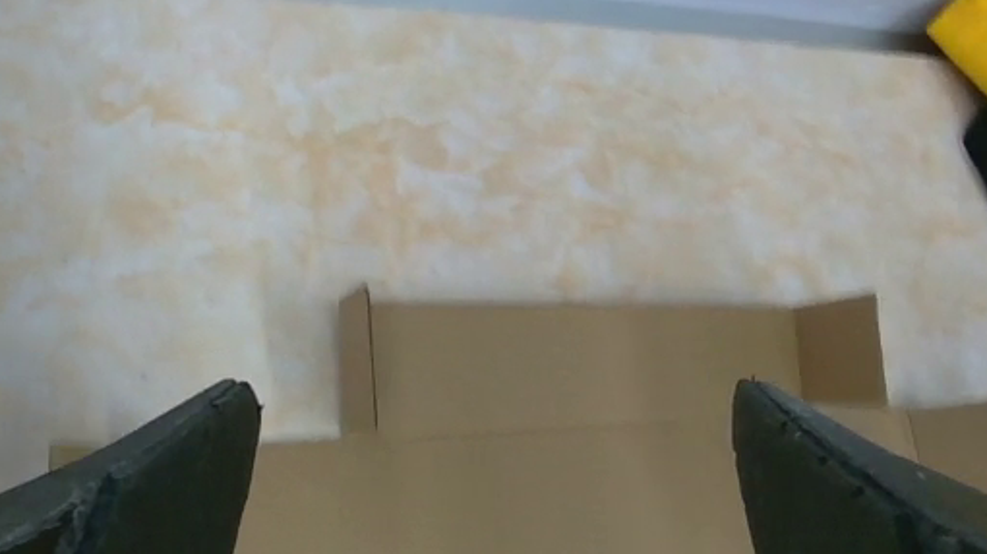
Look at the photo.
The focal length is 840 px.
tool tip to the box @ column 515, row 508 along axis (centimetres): 8.8
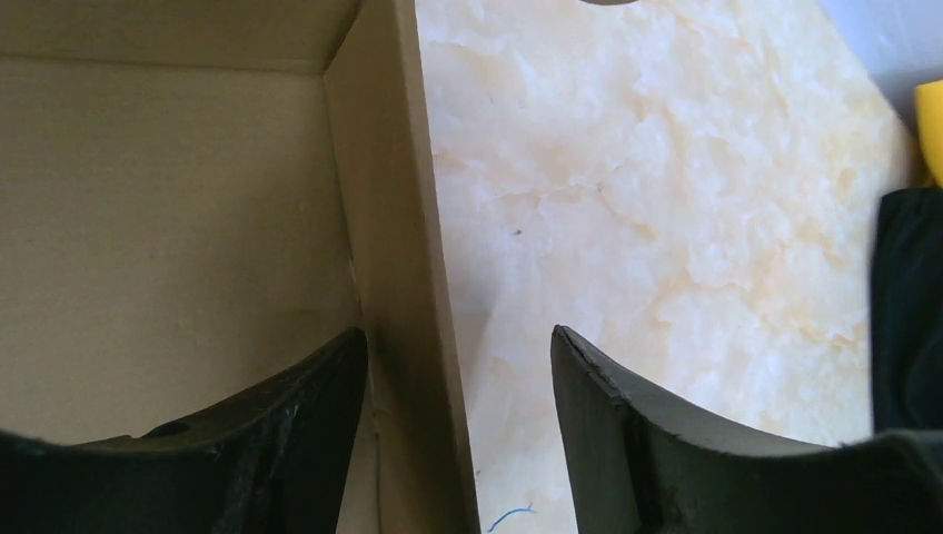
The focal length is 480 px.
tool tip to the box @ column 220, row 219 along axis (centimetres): 2.2
